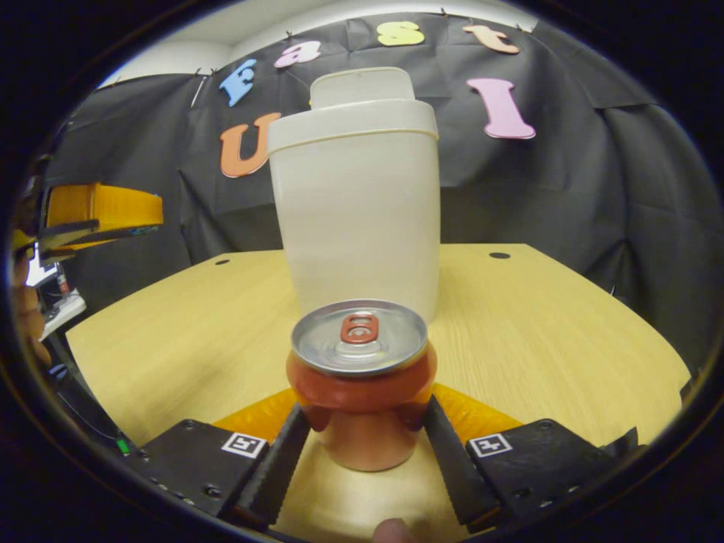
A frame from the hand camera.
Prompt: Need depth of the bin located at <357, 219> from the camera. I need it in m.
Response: 0.249 m.

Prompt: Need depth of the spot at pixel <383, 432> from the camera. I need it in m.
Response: 0.082 m.

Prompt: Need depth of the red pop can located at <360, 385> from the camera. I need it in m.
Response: 0.077 m.

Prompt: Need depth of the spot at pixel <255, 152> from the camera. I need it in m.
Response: 0.783 m.

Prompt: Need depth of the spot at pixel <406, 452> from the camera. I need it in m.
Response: 0.101 m.

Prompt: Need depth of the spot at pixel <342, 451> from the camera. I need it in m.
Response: 0.093 m.

